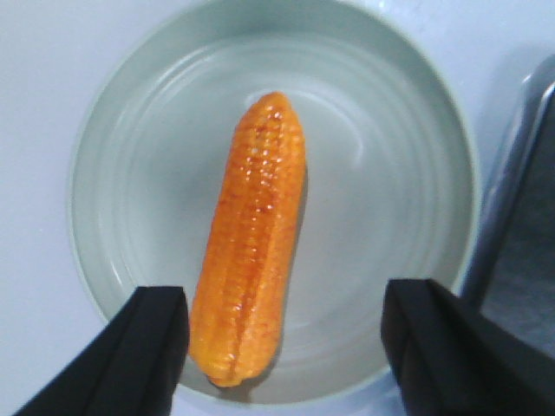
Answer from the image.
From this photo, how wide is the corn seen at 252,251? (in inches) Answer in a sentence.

The width across the corn seen at 252,251 works out to 1.6 inches.

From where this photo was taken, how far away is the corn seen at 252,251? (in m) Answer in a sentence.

The depth of the corn seen at 252,251 is 0.189 meters.

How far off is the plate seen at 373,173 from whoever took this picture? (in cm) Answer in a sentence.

The estimated depth of the plate seen at 373,173 from the camera is 21.9 centimeters.

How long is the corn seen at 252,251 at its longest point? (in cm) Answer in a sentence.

The real-world length of the corn seen at 252,251 comes to approximately 13.6 centimeters.

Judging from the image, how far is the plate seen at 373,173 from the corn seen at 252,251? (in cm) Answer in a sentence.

A straight line from the plate seen at 373,173 to the corn seen at 252,251 would be 7.7 centimeters long.

